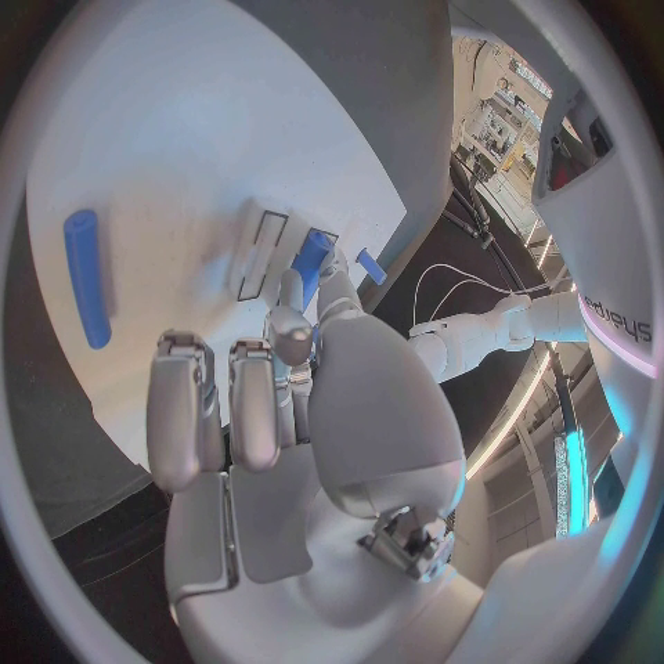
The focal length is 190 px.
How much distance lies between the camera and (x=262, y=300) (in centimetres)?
15.8

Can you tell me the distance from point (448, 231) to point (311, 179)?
2.279ft

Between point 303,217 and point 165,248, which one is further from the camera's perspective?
point 303,217

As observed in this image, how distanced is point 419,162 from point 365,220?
0.385 feet

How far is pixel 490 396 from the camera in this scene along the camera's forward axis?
803 mm

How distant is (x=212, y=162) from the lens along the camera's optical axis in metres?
0.060

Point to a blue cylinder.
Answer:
[86,275]

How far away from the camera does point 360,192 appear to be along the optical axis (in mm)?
156

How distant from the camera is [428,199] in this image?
12.86 inches

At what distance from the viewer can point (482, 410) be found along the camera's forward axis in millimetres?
833

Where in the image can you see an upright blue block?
(310, 264)

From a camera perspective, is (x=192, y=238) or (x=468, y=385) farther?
(x=468, y=385)

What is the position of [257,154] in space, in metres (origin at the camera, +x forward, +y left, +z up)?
(0.073, 0.034, 0.071)

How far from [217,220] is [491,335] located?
0.506 m

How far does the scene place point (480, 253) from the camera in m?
0.527

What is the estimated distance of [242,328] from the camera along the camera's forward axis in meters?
0.159

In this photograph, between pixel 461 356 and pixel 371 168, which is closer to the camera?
pixel 371 168

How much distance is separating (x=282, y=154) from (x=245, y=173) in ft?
0.075

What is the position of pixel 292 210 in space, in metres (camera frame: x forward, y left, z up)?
(0.116, 0.022, 0.066)
